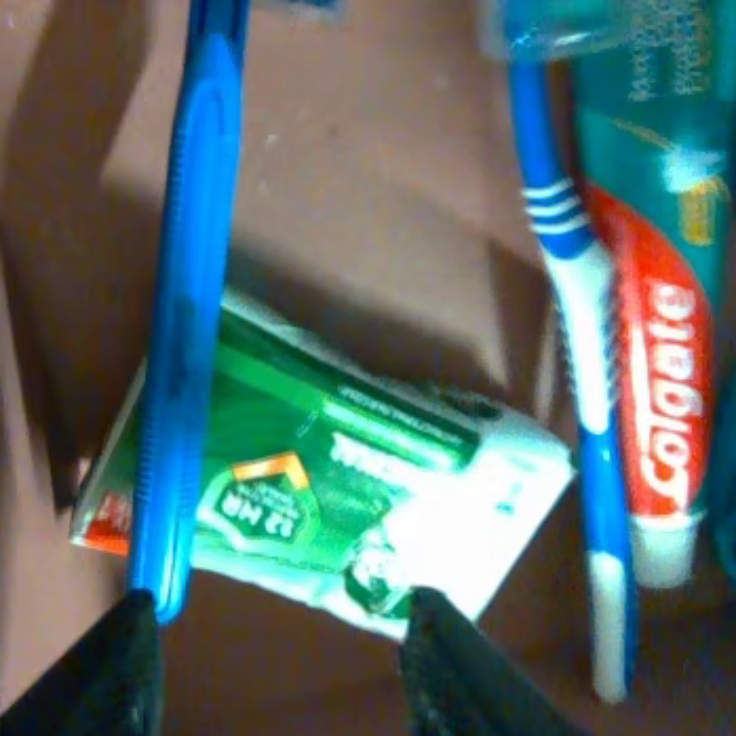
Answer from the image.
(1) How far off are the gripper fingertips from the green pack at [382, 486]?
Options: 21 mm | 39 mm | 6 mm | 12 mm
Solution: 39 mm
